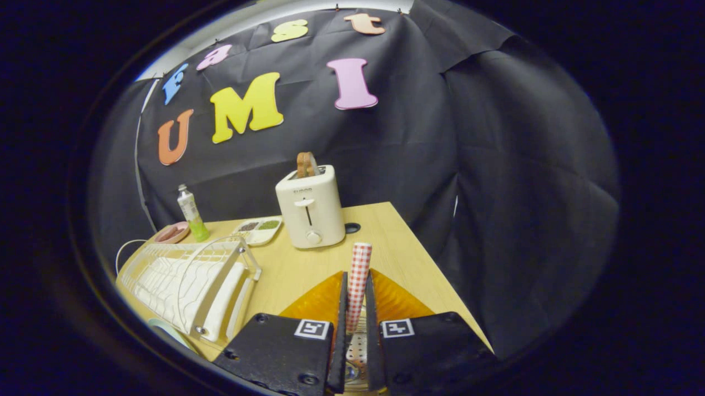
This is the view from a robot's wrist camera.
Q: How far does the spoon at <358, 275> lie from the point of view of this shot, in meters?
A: 0.116
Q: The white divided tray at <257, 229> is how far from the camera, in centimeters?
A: 48.2
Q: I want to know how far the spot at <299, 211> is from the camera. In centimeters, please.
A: 33.9
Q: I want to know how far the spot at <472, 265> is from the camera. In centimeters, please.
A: 57.1
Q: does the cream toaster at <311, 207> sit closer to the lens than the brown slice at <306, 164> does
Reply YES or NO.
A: YES
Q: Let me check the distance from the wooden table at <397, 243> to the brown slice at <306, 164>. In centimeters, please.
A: 28.9
